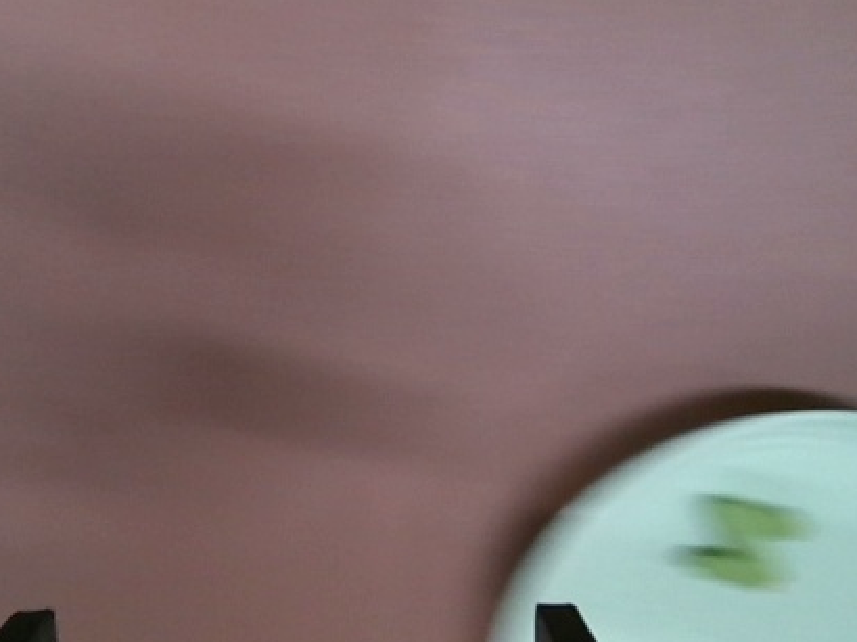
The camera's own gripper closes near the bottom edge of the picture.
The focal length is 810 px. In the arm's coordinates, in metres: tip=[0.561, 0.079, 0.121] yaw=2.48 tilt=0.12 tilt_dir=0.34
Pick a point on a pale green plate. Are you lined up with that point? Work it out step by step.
Pale green plate: at (761, 597)
Going straight down, the gripper lands at: (337, 420)
Offset right in the image ~ 0.152 m
Offset up in the image ~ -0.064 m
Image right, in the arm's axes = (cos(yaw), sin(yaw)) = (cos(2.48), sin(2.48)) = (-0.789, 0.614)
Image up, in the arm's axes = (-sin(yaw), cos(yaw)) = (-0.614, -0.789)
Move = offset right * image right + offset up * image up = 0.152 * (-0.789, 0.614) + (-0.064) * (-0.614, -0.789) = (-0.081, 0.144) m
New position = tip + move = (0.561, 0.079) + (-0.081, 0.144) = (0.480, 0.223) m
Length of the move = sqrt((-0.081)**2 + 0.144**2) = 0.165 m
Lined up (within 0.02 m)? 0.165 >= 0.02, so no
